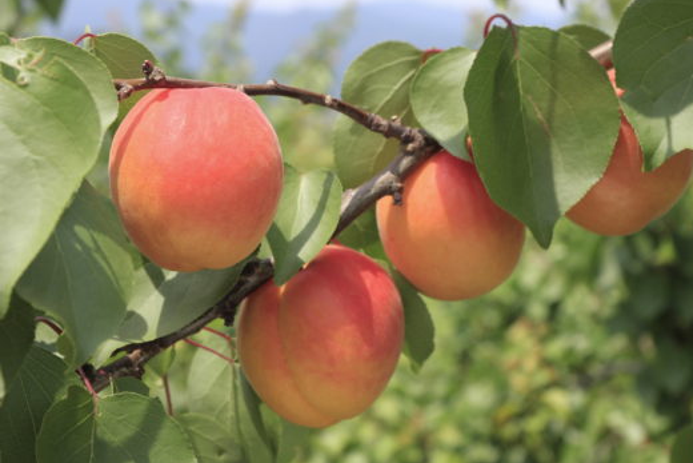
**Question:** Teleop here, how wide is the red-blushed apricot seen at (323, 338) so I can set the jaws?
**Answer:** 4.8 centimeters

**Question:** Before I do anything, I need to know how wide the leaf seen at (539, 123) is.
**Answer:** 4.2 centimeters

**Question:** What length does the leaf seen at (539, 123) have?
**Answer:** 6.0 centimeters

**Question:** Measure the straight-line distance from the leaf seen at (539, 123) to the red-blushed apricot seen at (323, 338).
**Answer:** 9.0 centimeters

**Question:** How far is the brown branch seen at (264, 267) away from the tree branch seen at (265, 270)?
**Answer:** 0.1 centimeters

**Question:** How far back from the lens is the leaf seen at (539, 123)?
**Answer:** 39.7 centimeters

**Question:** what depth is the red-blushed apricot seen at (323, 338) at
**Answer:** 41.4 centimeters

